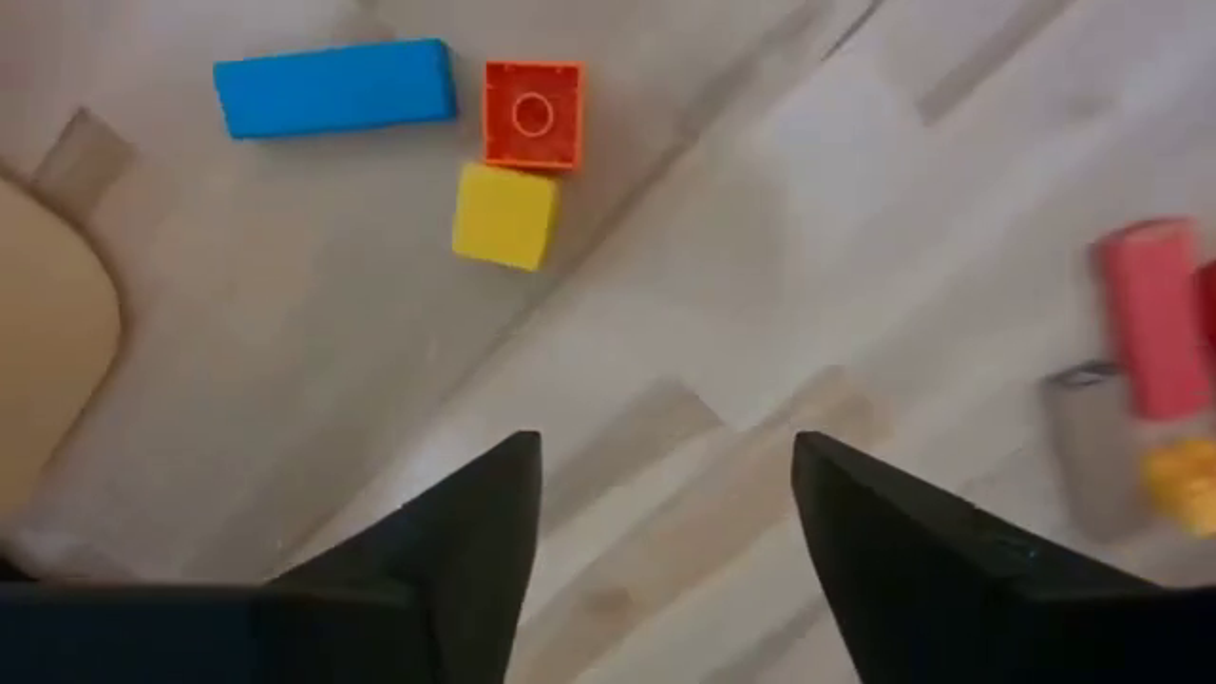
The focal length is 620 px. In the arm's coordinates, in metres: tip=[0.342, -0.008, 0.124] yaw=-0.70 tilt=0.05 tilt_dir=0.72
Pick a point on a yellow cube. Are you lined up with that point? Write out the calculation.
Yellow cube: pixel (508, 198)
Where the gripper would land: (638, 294)
Offset right in the picture ≈ -0.043 m
Offset up in the picture ≈ 0.038 m
Picture right, in the arm's axes = (cos(yaw), sin(yaw)) = (cos(-0.70), sin(-0.70)) = (0.765, -0.644)
Picture up, in the arm's axes = (-sin(yaw), cos(yaw)) = (0.644, 0.765)
Move = offset right × picture right + offset up × picture up = -0.043 × (0.765, -0.644) + 0.038 × (0.644, 0.765) = (-0.008, 0.057) m
New position = tip + move = (0.342, -0.008) + (-0.008, 0.057) = (0.334, 0.049) m
Distance to move = √((-0.008)² + 0.057²) = 0.058 m
Lined up (within 0.02 m)? 0.058 ≥ 0.02, so no
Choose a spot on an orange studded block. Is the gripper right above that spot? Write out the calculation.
Orange studded block: pixel (534, 88)
Where the gripper would land: (638, 294)
Offset right in the picture ≈ -0.034 m
Offset up in the picture ≈ 0.072 m
Picture right, in the arm's axes = (cos(yaw), sin(yaw)) = (cos(-0.70), sin(-0.70)) = (0.765, -0.644)
Picture up, in the arm's axes = (-sin(yaw), cos(yaw)) = (0.644, 0.765)
Move = offset right × picture right + offset up × picture up = -0.034 × (0.765, -0.644) + 0.072 × (0.644, 0.765) = (0.020, 0.077) m
New position = tip + move = (0.342, -0.008) + (0.020, 0.077) = (0.362, 0.069) m
Distance to move = √(0.020² + 0.077²) = 0.080 m
Lined up (within 0.02 m)? 0.080 ≥ 0.02, so no
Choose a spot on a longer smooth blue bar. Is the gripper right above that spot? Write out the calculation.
Longer smooth blue bar: pixel (361, 86)
Where the gripper would land: (638, 294)
Offset right in the picture ≈ -0.091 m
Offset up in the picture ≈ 0.074 m
Picture right, in the arm's axes = (cos(yaw), sin(yaw)) = (cos(-0.70), sin(-0.70)) = (0.765, -0.644)
Picture up, in the arm's axes = (-sin(yaw), cos(yaw)) = (0.644, 0.765)
Move = offset right × picture right + offset up × picture up = -0.091 × (0.765, -0.644) + 0.074 × (0.644, 0.765) = (-0.022, 0.115) m
New position = tip + move = (0.342, -0.008) + (-0.022, 0.115) = (0.320, 0.107) m
Distance to move = √((-0.022)² + 0.115²) = 0.117 m
Lined up (within 0.02 m)? 0.117 ≥ 0.02, so no
